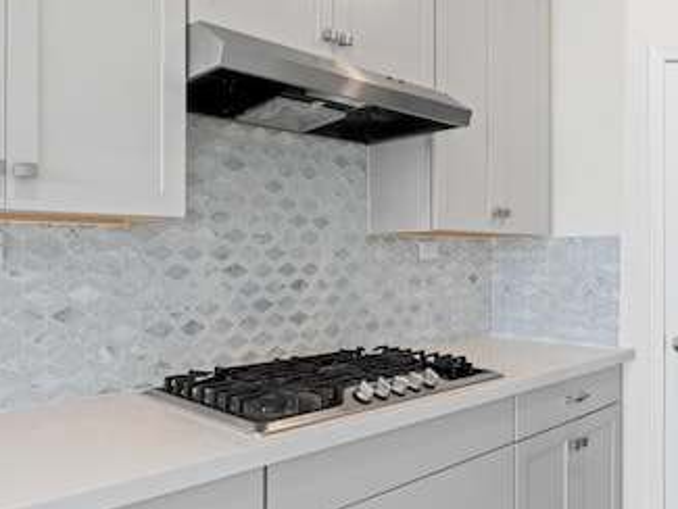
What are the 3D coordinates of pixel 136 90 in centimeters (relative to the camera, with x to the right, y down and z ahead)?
(-45, -37, 146)

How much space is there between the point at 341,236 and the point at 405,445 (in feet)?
3.00

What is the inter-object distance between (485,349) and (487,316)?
42 centimetres

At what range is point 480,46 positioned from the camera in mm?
2427

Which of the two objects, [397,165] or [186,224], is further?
[397,165]

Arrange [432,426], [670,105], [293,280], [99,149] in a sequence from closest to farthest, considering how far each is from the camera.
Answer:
[99,149] < [432,426] < [293,280] < [670,105]

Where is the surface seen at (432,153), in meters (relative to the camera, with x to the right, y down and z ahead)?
(0.33, -0.36, 2.25)

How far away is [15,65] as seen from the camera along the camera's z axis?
128 centimetres

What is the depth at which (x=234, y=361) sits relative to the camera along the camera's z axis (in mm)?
1977

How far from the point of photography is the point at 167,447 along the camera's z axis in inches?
49.5

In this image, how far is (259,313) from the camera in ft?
6.72

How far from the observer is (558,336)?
2802mm

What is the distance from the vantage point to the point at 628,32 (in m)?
2.61

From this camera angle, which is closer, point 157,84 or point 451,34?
point 157,84

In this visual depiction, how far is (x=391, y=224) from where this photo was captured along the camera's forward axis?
235cm

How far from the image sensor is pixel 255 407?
1402 mm

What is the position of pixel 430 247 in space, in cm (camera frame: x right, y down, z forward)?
(39, -3, 269)

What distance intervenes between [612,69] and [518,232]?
0.80 meters

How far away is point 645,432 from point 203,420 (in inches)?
76.5

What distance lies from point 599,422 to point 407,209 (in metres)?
1.11

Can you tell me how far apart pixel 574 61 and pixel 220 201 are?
1.76 metres

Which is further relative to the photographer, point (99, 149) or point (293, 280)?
point (293, 280)

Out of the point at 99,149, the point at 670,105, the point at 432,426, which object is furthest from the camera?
the point at 670,105
